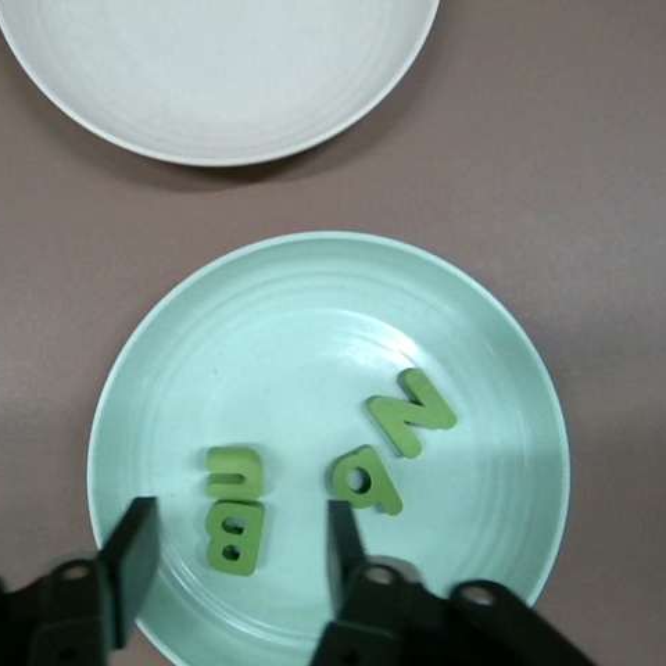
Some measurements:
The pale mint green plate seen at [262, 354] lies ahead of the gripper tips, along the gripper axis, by 0.082 metres.
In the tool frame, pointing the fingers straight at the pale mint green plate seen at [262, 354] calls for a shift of 0.005 metres to the right and 0.048 metres up.
